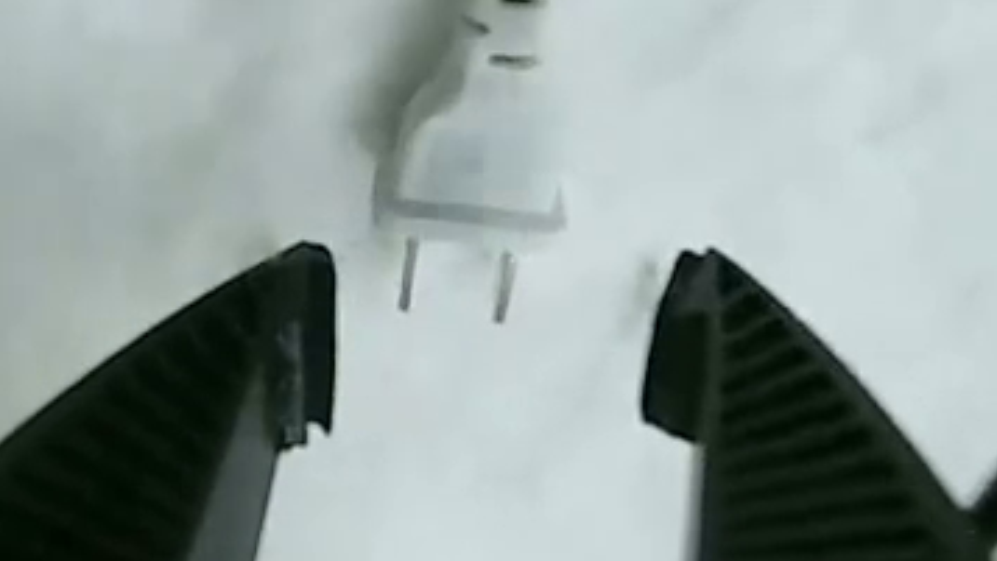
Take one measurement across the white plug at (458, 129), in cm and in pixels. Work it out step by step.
Physical size ≈ 1.9 cm
Edge pixels: (400, 134), (554, 122)
Apparent size = sqrt((554 - 400)^2 + (134 - 122)^2) = 154 px
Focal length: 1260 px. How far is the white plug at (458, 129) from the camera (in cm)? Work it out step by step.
Depth = focal length * physical size / apparent size = 1260 * 1.9 / 154 = 15.5 cm
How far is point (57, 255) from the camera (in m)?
0.174
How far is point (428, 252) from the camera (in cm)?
17.0
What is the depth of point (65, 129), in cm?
16.4
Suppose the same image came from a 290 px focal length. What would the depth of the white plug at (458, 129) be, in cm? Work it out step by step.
Depth = focal length * physical size / apparent size = 290 * 1.9 / 154 = 3.6 cm
